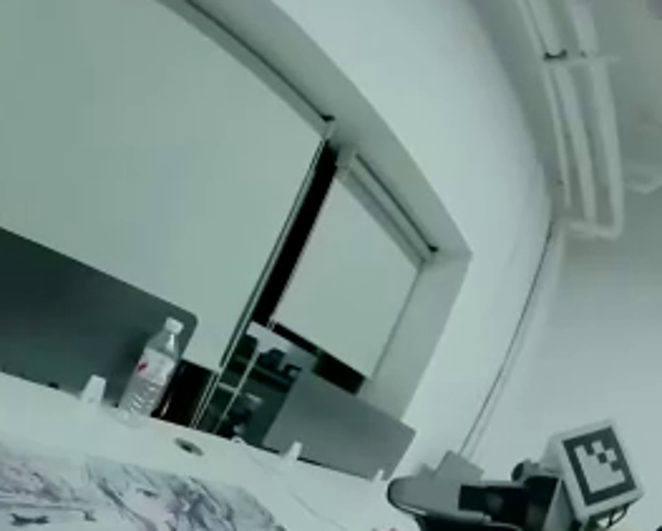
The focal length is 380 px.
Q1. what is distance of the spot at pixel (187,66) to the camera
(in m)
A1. 0.913 m

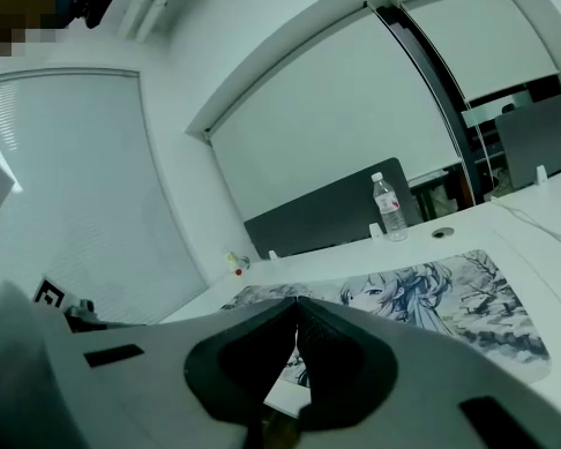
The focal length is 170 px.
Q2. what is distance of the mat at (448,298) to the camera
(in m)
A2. 0.211 m

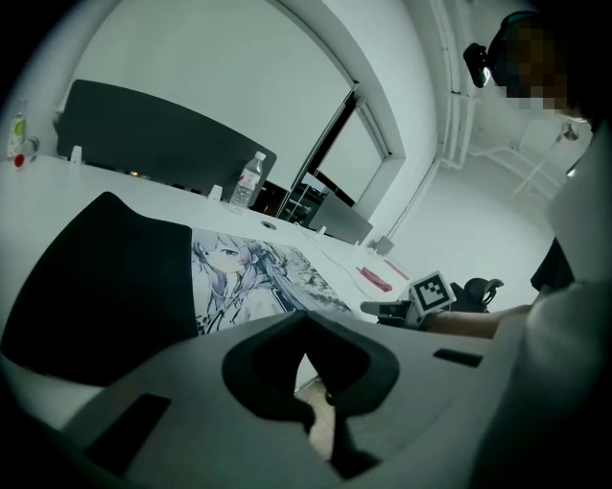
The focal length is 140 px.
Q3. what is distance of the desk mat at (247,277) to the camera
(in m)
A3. 0.264 m

